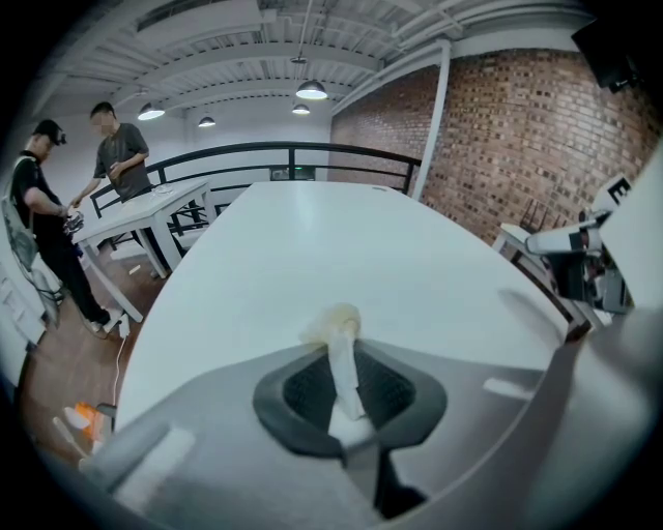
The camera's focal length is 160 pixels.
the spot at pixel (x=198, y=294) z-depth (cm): 12
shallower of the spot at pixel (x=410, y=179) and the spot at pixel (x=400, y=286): spot at pixel (x=400, y=286)
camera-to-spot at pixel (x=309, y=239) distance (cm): 23
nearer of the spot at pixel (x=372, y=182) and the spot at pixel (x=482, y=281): spot at pixel (x=482, y=281)
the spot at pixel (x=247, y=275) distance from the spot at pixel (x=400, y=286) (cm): 17
